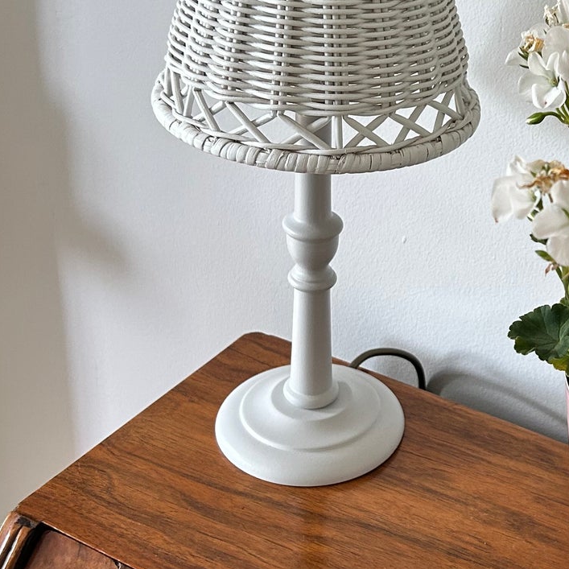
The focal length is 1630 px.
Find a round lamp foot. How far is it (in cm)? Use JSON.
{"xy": [309, 432], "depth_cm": 107.2}
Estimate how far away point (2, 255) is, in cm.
141.8
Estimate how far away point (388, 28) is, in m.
0.904
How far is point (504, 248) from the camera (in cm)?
114.7
